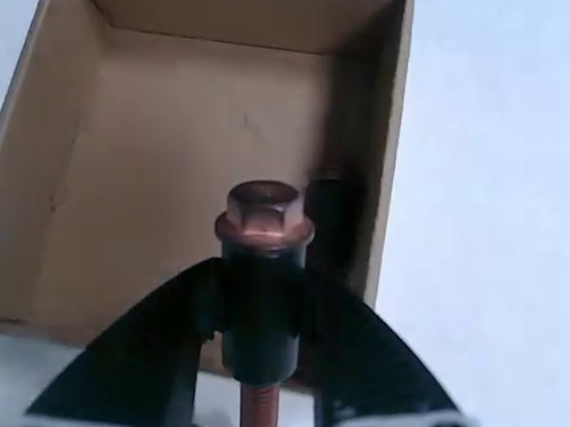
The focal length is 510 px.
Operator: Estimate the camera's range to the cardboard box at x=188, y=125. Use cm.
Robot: 25.0 cm or so.
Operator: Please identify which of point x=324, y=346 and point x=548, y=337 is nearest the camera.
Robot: Point x=324, y=346 is closest.
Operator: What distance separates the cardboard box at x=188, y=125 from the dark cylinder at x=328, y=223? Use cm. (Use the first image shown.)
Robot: Roughly 8.7 cm in a straight line.
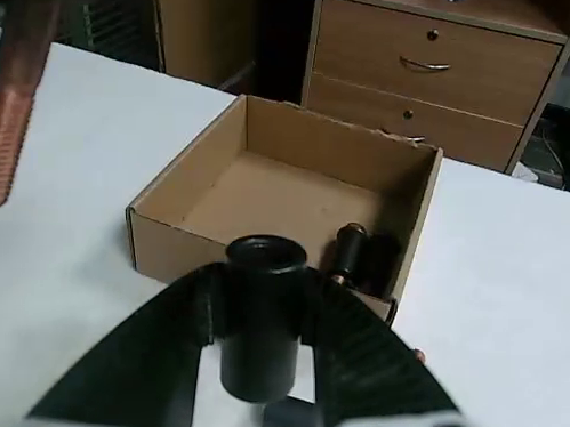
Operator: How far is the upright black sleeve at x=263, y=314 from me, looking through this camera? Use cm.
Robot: That's 12.3 cm.
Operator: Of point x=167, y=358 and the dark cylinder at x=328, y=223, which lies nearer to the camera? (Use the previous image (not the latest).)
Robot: It's point x=167, y=358.
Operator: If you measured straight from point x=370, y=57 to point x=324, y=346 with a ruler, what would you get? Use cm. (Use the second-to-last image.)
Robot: 17.9 cm or so.
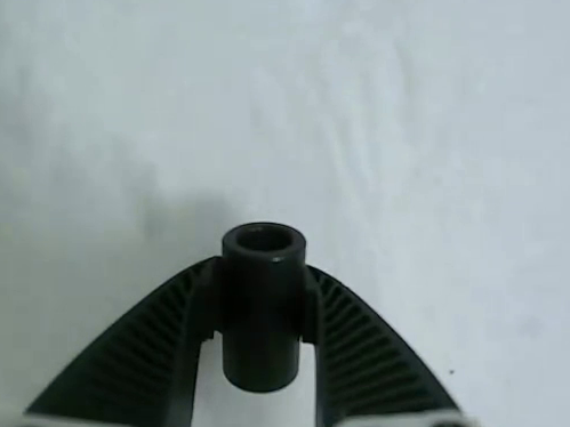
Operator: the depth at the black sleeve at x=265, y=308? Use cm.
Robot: 11.8 cm from the camera.
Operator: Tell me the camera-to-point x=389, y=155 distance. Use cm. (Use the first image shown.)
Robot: Its depth is about 18.6 cm.
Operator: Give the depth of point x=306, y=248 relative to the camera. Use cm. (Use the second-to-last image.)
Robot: Somewhere near 34.1 cm.
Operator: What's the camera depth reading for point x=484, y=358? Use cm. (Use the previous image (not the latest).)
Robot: Maybe 29.1 cm.
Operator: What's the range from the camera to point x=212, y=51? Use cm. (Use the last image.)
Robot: Estimated at 14.0 cm.
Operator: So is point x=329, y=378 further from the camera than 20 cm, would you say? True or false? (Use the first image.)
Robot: false
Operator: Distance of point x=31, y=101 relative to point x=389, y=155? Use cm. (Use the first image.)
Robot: About 14.8 cm, straight-line.
